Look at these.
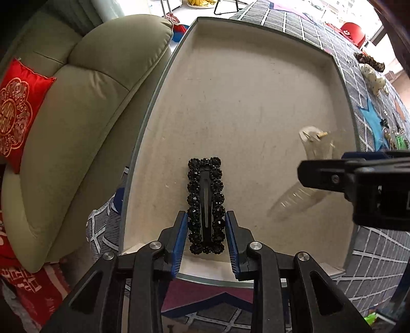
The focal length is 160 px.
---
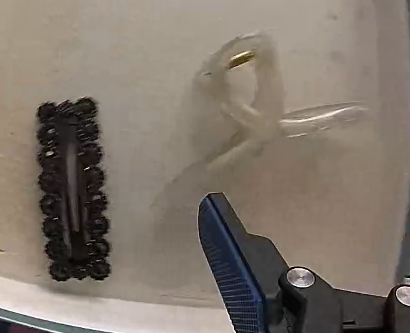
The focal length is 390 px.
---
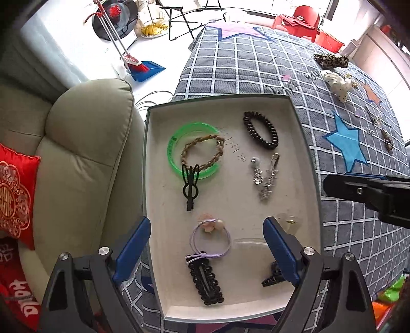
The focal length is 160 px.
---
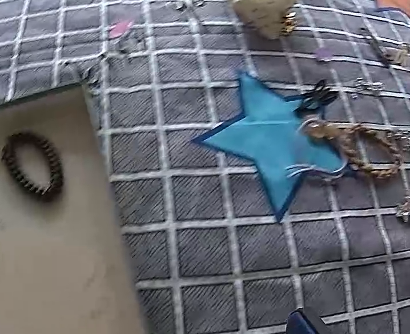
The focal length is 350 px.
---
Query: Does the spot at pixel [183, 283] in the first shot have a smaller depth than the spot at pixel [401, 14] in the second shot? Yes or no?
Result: yes
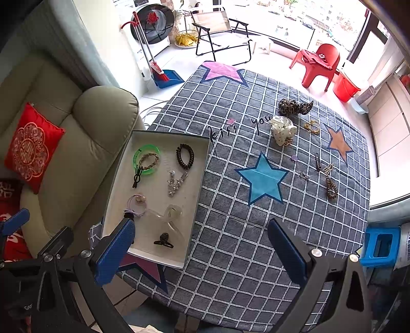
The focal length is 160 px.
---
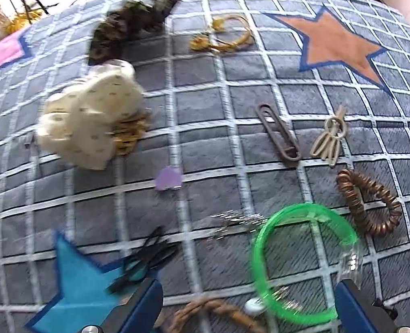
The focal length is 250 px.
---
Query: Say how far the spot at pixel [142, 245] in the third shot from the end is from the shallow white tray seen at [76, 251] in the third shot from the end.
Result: 4.5 cm
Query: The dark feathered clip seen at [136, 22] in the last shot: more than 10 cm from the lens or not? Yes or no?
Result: yes
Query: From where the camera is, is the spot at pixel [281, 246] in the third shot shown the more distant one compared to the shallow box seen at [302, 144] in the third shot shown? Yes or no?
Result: no
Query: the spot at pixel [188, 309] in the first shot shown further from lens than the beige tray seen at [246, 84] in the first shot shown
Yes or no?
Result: no
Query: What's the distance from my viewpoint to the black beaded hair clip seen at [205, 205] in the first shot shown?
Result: 12.2 cm
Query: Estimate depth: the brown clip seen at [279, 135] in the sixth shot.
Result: 17.9 cm
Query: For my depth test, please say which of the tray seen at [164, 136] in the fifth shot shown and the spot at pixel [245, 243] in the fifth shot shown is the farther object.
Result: the tray seen at [164, 136] in the fifth shot shown
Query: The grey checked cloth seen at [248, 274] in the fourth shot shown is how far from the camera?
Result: 23.5 cm
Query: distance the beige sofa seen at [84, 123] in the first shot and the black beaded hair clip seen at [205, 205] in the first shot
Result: 35.5 cm
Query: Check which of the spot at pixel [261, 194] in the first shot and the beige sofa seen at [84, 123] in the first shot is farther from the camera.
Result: the beige sofa seen at [84, 123] in the first shot
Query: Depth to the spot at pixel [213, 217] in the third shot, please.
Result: 18.8 cm
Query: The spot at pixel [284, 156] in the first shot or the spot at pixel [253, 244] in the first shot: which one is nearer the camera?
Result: the spot at pixel [253, 244] in the first shot
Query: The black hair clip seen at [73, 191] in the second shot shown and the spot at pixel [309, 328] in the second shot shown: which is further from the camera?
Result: the black hair clip seen at [73, 191] in the second shot shown
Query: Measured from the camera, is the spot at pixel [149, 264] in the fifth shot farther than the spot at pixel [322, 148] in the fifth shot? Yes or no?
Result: no
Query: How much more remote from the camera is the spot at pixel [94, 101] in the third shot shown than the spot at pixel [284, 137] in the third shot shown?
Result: 11.0 cm
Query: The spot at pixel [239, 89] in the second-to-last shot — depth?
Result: 44.7 cm
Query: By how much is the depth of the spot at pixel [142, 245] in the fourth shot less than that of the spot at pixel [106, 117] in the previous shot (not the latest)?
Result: 28.4 cm
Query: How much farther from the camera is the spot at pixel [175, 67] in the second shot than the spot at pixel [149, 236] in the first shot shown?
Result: 4.4 cm
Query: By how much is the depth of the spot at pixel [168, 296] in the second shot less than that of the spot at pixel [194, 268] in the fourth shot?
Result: 5.6 cm
